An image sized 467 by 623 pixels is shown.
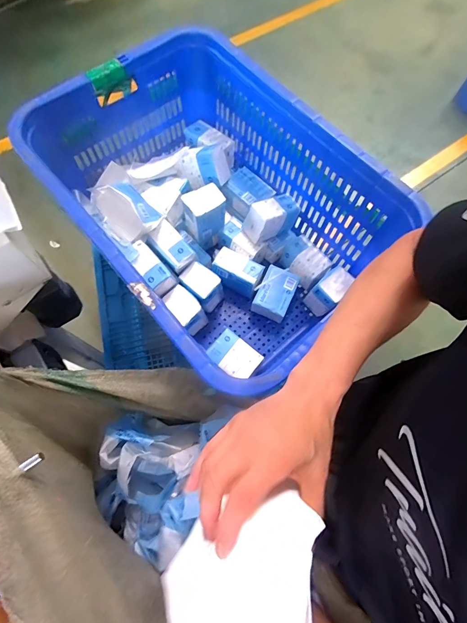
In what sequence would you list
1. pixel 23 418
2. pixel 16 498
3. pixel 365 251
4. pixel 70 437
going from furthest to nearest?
1. pixel 365 251
2. pixel 70 437
3. pixel 23 418
4. pixel 16 498

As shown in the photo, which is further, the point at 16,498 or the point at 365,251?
the point at 365,251

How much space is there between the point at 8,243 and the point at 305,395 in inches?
17.42

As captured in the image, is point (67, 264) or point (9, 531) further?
point (67, 264)

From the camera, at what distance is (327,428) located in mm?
272

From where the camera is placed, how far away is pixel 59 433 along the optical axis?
550 mm

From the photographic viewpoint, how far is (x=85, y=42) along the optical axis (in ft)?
6.819

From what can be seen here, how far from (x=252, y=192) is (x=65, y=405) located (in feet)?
2.156

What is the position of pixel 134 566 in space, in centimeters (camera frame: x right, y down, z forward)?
(-15.1, 38.8, 49.3)

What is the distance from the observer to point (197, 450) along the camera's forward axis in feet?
1.867

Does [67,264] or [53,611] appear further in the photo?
[67,264]

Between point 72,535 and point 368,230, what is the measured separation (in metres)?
0.729

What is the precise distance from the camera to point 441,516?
18.0 centimetres

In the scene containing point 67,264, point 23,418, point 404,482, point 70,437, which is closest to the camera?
point 404,482

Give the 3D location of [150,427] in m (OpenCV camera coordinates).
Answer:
(-0.167, 0.234, 0.661)

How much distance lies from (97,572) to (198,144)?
2.920 feet

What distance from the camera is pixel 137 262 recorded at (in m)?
0.736

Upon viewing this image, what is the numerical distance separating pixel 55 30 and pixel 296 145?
2089 millimetres

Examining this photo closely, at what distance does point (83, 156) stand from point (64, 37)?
6.059ft

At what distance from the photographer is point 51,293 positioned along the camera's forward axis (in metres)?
0.626

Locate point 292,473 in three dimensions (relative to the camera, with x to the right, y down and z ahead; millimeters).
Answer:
(46, 127, 253)

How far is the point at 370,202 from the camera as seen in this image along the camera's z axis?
0.669 meters

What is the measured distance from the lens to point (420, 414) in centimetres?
21.4
